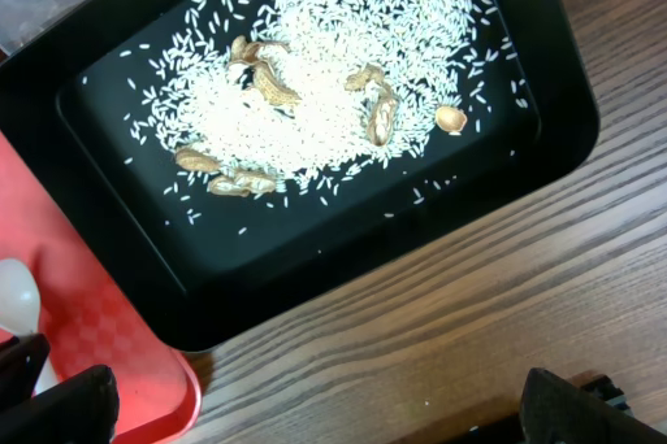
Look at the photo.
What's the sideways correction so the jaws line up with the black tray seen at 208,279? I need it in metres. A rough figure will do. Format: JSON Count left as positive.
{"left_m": 0.07}

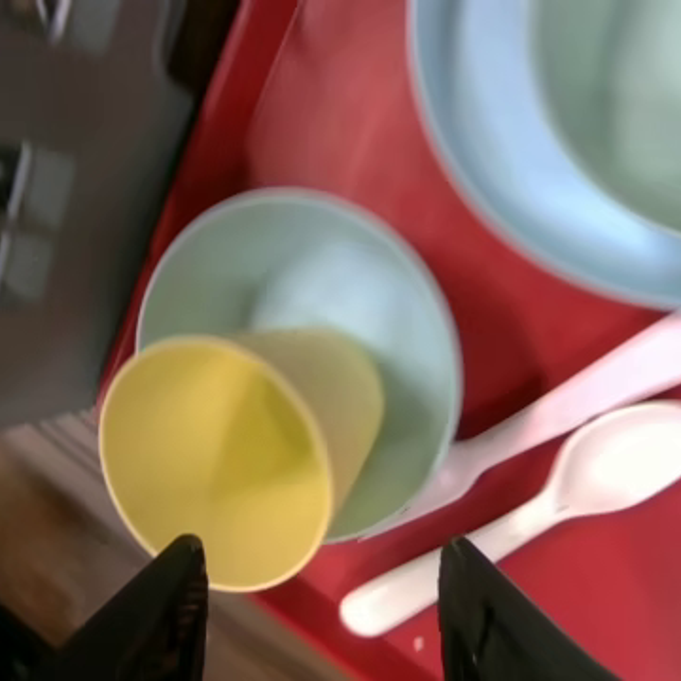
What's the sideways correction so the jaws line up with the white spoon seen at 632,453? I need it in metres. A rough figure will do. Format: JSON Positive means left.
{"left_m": -0.10}

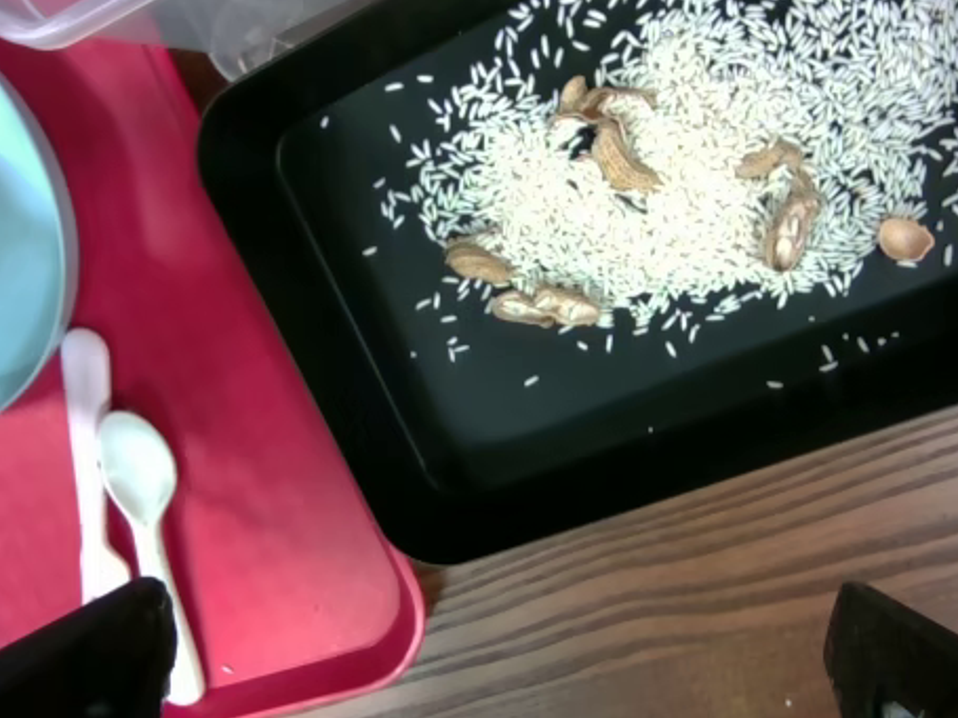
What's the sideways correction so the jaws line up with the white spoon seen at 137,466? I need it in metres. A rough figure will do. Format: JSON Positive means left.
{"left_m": 0.16}

